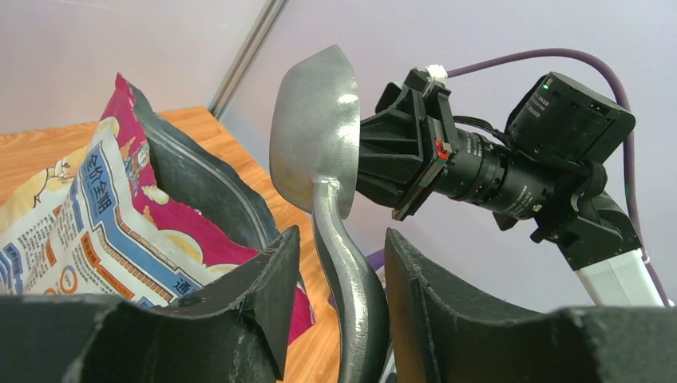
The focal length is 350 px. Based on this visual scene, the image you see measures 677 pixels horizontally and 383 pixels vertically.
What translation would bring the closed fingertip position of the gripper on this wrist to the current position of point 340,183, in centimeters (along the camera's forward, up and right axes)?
(0.2, 2.2, 0.0)

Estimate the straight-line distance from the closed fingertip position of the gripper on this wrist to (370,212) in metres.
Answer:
0.69

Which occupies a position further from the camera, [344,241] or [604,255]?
[604,255]

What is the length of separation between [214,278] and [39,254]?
18.0cm

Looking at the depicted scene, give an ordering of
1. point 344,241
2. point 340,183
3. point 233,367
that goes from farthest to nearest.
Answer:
point 340,183 → point 344,241 → point 233,367

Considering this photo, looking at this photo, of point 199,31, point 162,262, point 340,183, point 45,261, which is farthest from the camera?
point 199,31

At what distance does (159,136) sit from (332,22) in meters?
0.54

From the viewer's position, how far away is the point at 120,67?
0.60m

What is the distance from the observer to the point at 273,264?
0.325ft

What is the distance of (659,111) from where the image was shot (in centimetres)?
56.7

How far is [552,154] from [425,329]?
24.3cm

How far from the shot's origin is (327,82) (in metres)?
0.16

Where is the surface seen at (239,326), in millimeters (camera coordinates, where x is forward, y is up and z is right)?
(62, -24, -19)

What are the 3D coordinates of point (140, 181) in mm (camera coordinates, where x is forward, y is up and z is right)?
(266, 10, -158)

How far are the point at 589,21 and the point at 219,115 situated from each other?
0.82m

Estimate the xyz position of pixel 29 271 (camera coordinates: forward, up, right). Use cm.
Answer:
(31.8, -7.2, -29.4)

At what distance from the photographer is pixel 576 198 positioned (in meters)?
0.28

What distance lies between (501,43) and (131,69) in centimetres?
67.5

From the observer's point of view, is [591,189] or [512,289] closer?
[591,189]

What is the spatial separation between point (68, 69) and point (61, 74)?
0.01 meters

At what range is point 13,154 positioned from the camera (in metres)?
0.52

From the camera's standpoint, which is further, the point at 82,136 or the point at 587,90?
the point at 82,136

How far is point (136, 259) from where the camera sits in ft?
0.90

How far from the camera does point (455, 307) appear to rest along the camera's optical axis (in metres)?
0.07

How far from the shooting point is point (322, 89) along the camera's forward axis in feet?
0.51

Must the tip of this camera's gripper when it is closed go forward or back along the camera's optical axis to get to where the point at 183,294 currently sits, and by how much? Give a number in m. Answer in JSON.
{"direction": "forward", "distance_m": 0.133}

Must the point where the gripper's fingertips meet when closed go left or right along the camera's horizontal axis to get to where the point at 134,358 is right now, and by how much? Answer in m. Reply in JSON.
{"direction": "left", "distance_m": 0.021}
